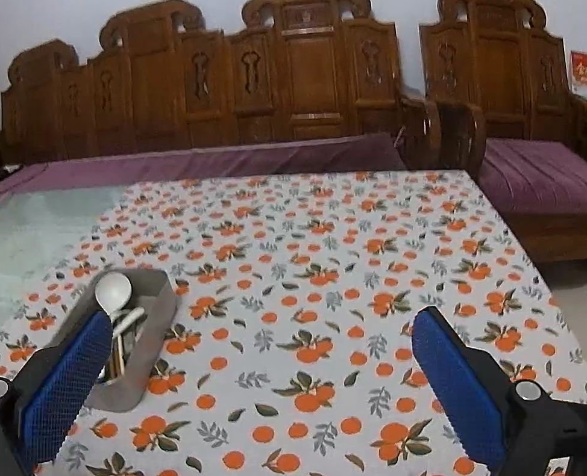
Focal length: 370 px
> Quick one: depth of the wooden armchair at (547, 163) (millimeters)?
That's 1041 mm.
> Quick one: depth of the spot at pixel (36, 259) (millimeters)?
That's 634 mm.
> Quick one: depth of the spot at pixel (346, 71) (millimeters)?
That's 1342 mm.
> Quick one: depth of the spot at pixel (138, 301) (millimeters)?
That's 512 mm.
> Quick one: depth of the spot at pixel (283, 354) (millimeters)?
That's 427 mm.
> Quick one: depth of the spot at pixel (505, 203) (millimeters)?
That's 892 mm.
